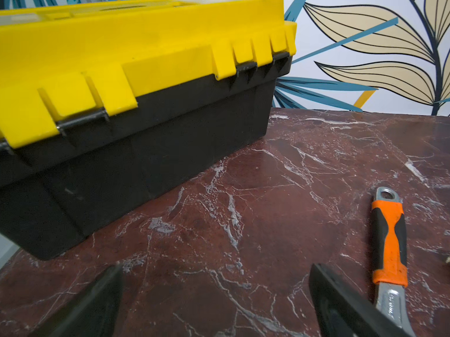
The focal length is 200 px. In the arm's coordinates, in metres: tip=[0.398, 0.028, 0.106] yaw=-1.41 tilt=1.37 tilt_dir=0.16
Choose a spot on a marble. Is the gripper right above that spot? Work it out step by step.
Marble: pixel (217, 250)
Spot straight below the gripper: (214, 330)
Error right in the image: about 0.003 m
Error up in the image: about 0.061 m
Image right, in the arm's axes = (cos(yaw), sin(yaw)) = (cos(-1.41), sin(-1.41)) = (0.160, -0.987)
Image up, in the arm's axes = (-sin(yaw), cos(yaw)) = (0.987, 0.160)
Move = error right * image right + error up * image up = 0.003 * (0.160, -0.987) + 0.061 * (0.987, 0.160) = (0.061, 0.007) m
Goal = tip + move = (0.398, 0.028) + (0.061, 0.007) = (0.459, 0.035) m
Length of the move = sqrt(0.061^2 + 0.007^2) = 0.061 m
Lined up (within 0.02 m)? 0.061 >= 0.02, so no
